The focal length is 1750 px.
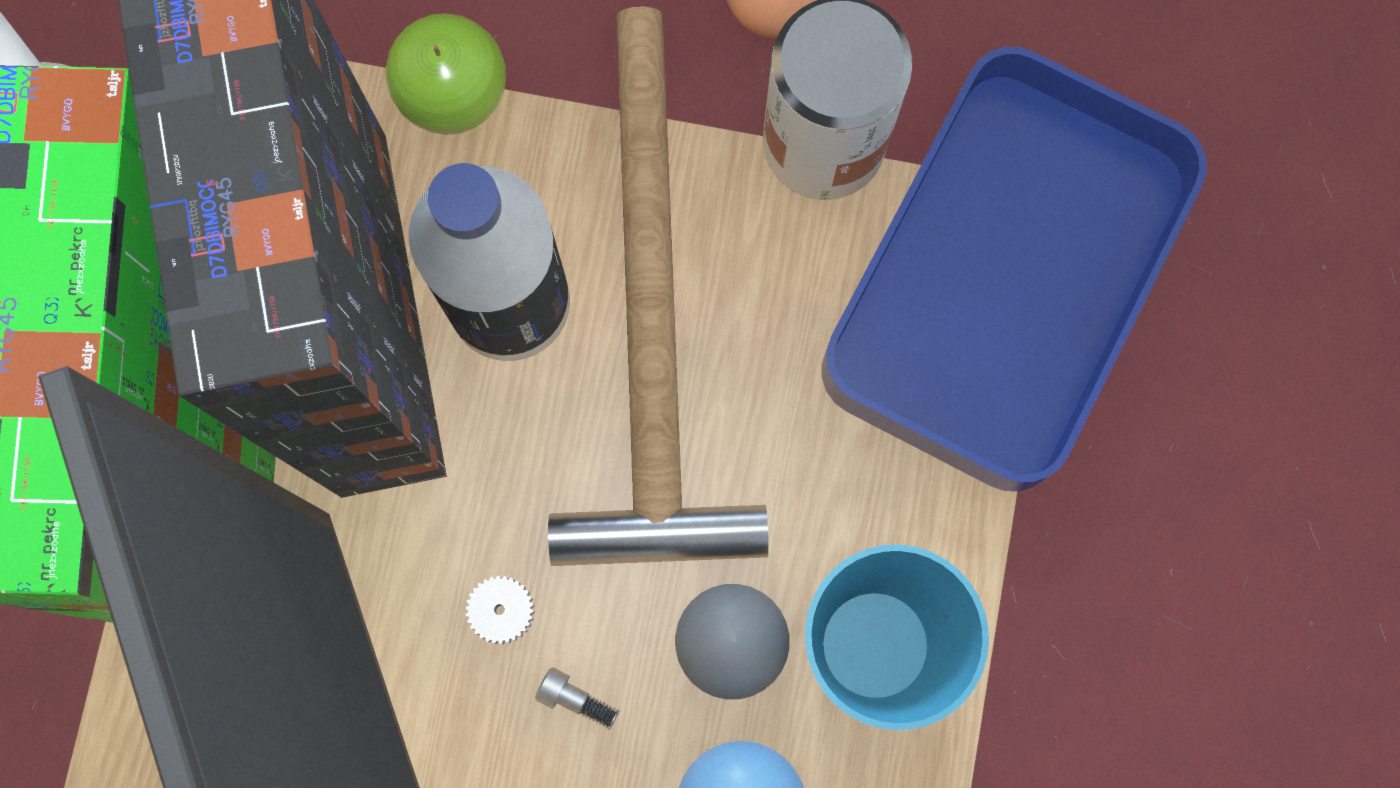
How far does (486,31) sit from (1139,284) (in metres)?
0.36

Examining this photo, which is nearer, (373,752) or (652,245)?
(373,752)

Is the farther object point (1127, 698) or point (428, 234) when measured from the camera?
point (1127, 698)

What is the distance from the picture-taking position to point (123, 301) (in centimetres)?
66.4

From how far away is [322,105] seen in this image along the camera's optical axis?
72.5 cm

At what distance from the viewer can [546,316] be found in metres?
0.87

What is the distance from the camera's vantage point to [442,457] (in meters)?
0.90

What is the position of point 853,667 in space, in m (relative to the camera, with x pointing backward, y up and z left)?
(-0.886, -0.138, -0.078)

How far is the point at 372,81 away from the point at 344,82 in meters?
0.14

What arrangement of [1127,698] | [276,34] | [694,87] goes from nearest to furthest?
[276,34]
[1127,698]
[694,87]

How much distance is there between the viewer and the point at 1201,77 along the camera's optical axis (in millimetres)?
949

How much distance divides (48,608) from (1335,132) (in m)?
0.69

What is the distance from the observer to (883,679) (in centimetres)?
88.5

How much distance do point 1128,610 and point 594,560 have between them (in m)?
0.27

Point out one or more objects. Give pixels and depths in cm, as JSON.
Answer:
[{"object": "box", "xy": [280, 240], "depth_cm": 62.9}, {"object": "can", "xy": [834, 96], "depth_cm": 81.8}]

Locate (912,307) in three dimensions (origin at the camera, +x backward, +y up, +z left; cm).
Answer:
(-92.2, 4.6, -11.2)

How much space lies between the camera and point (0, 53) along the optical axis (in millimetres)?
754

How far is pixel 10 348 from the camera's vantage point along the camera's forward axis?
2.106 feet
